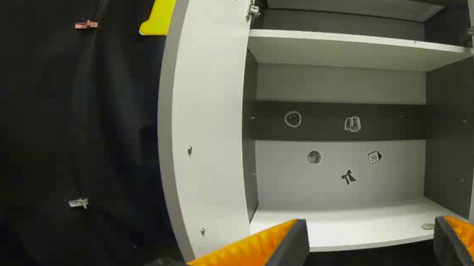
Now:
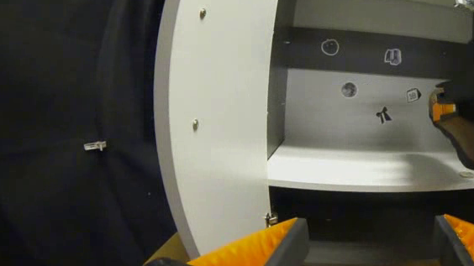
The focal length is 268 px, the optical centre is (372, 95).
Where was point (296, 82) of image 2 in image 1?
[264, 154]
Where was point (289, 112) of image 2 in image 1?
[260, 183]
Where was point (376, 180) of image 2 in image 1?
[347, 237]
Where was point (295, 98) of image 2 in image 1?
[264, 169]
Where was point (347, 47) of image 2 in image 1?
[309, 118]
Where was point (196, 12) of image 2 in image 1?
[185, 150]
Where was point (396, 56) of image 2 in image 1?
[355, 123]
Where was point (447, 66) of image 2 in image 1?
[405, 128]
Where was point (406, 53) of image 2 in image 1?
[365, 120]
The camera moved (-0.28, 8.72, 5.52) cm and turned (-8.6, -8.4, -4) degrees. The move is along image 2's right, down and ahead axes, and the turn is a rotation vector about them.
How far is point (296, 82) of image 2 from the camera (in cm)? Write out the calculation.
Same point in image 1: (264, 154)
Lens distortion: too large to triangulate
Depth ≈ 66.3 cm
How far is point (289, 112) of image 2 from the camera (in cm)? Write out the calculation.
Same point in image 1: (260, 183)
Lens distortion: too large to triangulate
Depth ≈ 66.8 cm
